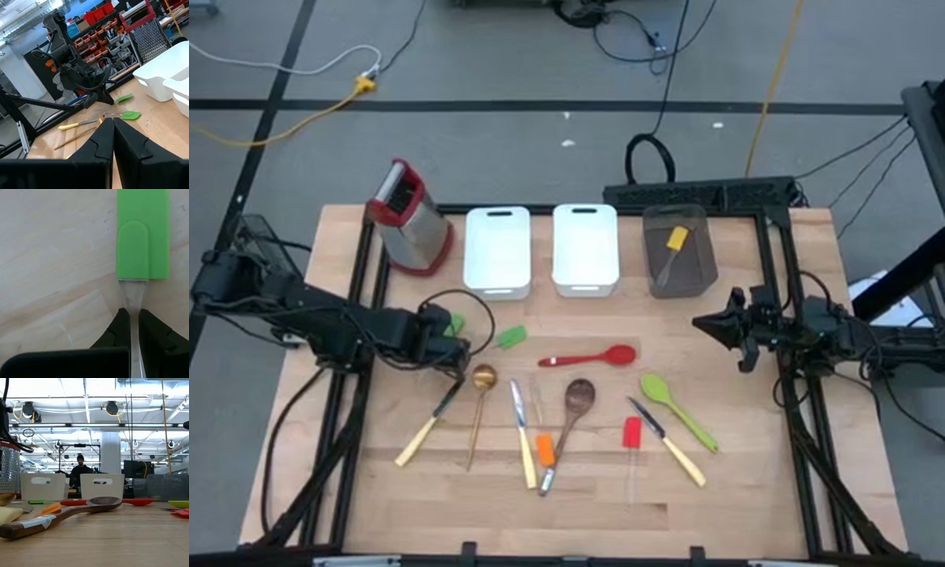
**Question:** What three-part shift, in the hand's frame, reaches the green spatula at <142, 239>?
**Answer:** 0.4 centimetres right, 4.7 centimetres up, 0.3 centimetres forward

